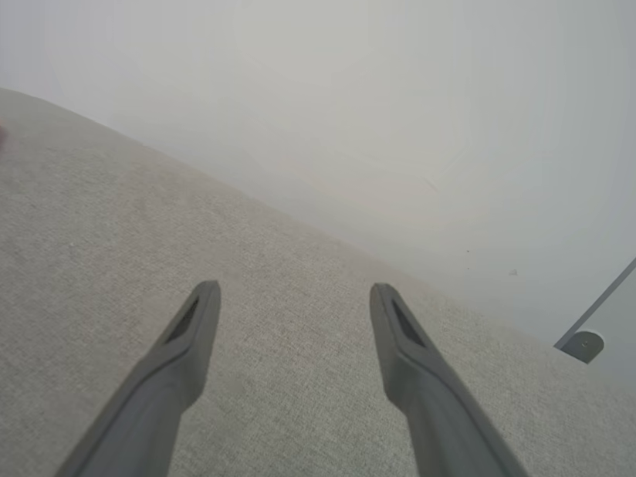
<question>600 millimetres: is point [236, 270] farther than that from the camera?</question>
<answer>No.</answer>
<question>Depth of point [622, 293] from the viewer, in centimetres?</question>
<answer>56.4 centimetres.</answer>
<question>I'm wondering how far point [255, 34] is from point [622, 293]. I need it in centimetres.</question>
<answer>64.5 centimetres.</answer>
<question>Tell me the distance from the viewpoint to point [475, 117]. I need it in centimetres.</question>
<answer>47.3 centimetres.</answer>
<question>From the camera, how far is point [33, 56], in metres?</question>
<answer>0.751 metres.</answer>
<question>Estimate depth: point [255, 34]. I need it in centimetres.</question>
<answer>53.8 centimetres.</answer>
